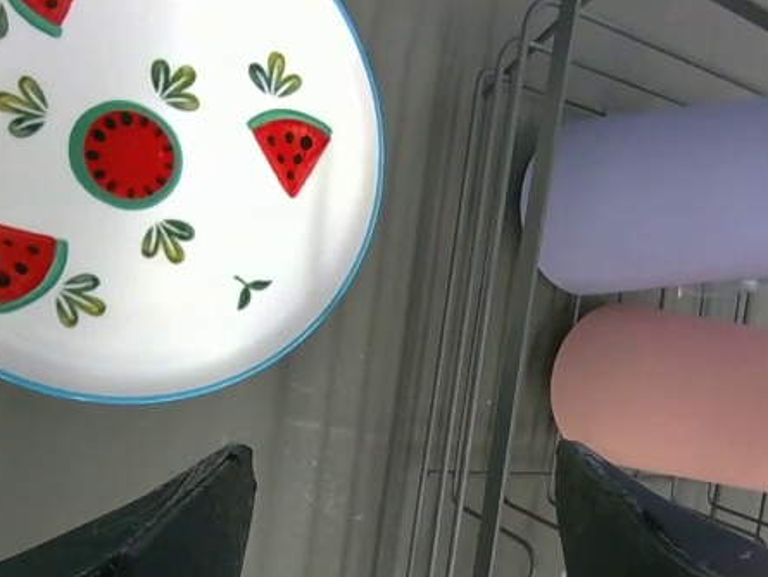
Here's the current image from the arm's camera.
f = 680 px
If arms enter from the left and right edges of the photo and the nearer arm always does the grasp, should the left arm take the white plate located at x=144, y=258?
Yes
To put the white plate located at x=144, y=258 dead centre, is aiming the camera a bit more to the right the correct fix?
No
In the camera view, which side of the pink cup, right or left, faces away from the gripper?
Right
